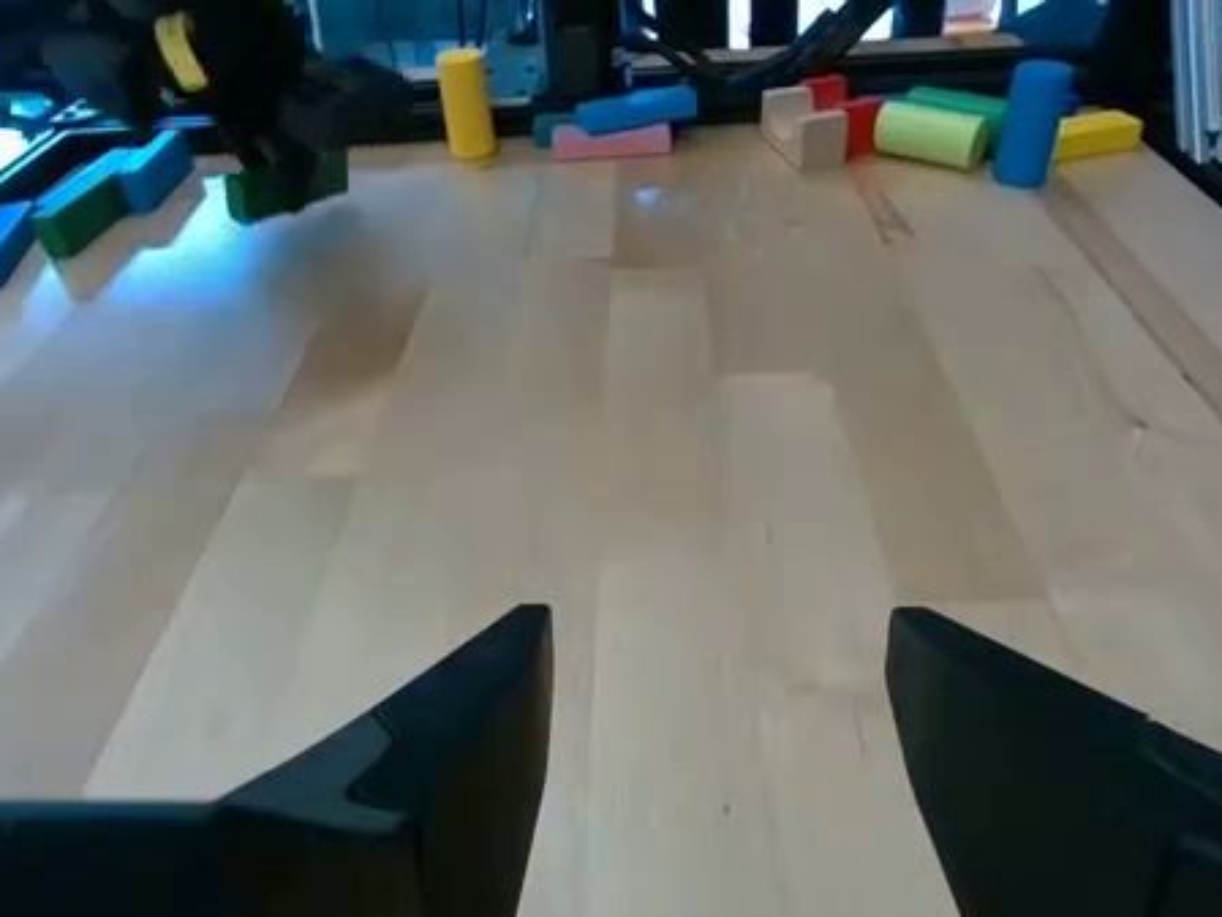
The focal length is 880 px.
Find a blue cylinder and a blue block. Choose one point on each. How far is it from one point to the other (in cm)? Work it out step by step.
Blue cylinder: at (1041, 80), depth: about 45.9 cm
Blue block: at (619, 112), depth: about 54.5 cm
Difference in the image plane: about 22.2 cm
Depth difference = 54.5 - 45.9 = 8.6 cm
Straight-line distance = sqrt(difference in the image plane^2 + depth difference^2) = sqrt(22.2^2 + 8.6^2) = 23.8 cm
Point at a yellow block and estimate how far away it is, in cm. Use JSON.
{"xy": [461, 72], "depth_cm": 54.0}
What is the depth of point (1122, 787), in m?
0.063
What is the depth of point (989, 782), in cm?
8.0
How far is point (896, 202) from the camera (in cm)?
48.2
